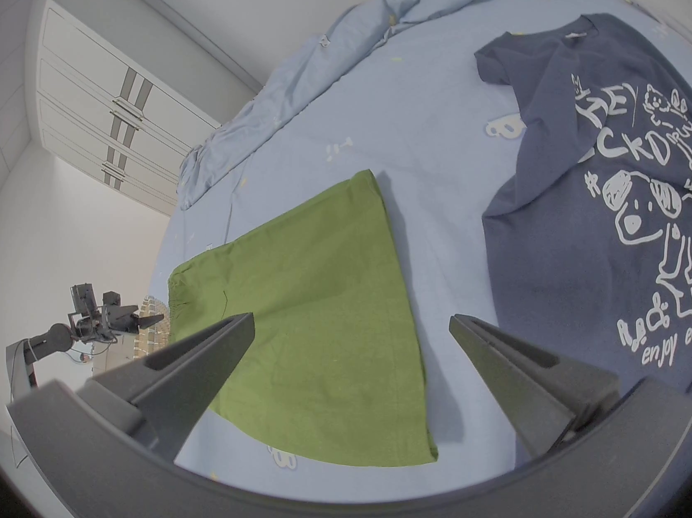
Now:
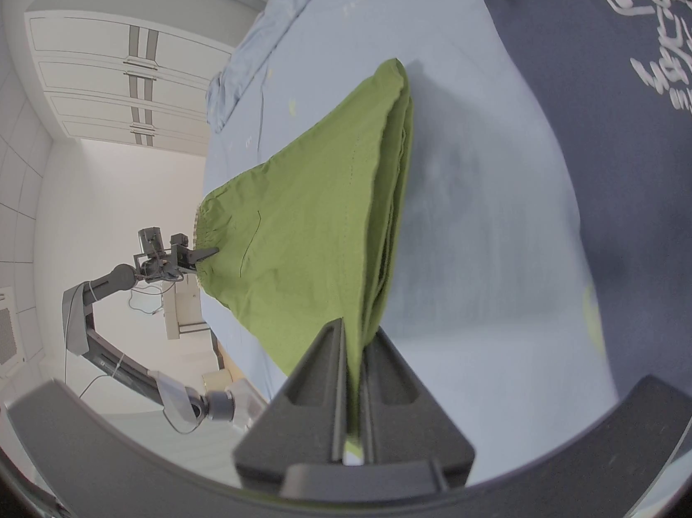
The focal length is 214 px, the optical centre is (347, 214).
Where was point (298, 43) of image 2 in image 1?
[276, 164]
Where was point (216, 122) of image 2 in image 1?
[184, 199]
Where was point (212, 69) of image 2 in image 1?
[194, 139]
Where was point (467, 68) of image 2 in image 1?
[448, 306]
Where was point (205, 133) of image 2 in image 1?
[173, 195]
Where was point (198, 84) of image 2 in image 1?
[178, 148]
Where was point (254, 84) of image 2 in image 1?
[227, 182]
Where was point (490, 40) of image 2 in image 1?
[480, 276]
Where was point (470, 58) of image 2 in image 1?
[454, 294]
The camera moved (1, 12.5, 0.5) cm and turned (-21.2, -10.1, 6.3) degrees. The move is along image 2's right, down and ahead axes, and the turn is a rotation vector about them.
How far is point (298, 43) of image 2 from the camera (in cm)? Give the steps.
Same point in image 1: (276, 164)
Lens distortion: too large to triangulate
Depth by eye: about 38.1 cm
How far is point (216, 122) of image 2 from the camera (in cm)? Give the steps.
Same point in image 1: (184, 199)
Lens distortion: too large to triangulate
Depth by eye: about 86.4 cm
